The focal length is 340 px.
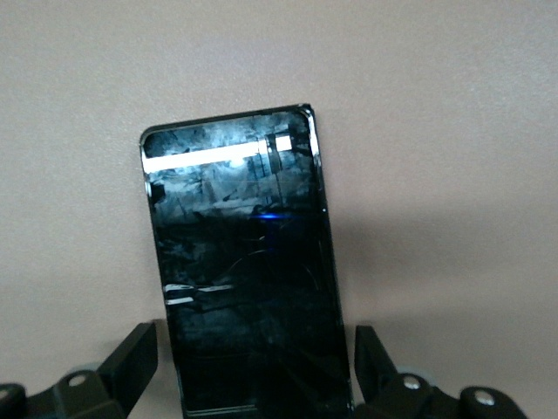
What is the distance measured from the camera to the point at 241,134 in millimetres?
131

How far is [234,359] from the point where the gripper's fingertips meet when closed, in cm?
2.8

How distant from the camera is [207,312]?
13.6 centimetres

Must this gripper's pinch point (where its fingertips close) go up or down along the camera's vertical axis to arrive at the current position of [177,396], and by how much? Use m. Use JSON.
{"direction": "down", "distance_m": 0.023}

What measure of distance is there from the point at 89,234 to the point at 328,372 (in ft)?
0.381

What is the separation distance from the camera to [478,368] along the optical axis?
151 mm

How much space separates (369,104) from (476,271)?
8.8 centimetres

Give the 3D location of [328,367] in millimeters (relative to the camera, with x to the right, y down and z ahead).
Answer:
(19, 64, 138)

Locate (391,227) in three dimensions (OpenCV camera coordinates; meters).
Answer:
(0.048, 0.007, 0.147)

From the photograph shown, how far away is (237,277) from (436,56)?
125 mm

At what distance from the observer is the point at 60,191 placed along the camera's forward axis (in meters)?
0.142

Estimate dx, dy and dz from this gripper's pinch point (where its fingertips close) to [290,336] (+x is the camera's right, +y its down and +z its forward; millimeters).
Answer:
(15, -9, -27)

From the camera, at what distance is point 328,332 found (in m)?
0.137

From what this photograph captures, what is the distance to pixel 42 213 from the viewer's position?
14.3cm

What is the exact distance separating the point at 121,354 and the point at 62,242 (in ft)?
0.188

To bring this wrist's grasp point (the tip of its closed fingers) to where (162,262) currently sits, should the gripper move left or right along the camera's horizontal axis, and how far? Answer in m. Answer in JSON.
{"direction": "left", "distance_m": 0.037}

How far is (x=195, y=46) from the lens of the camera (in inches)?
5.53

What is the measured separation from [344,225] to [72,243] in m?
0.117

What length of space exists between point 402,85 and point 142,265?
136 mm

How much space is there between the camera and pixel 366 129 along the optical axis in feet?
0.473

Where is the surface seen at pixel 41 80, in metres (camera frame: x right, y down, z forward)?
(-0.100, -0.054, 0.140)

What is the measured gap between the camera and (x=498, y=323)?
5.91 inches
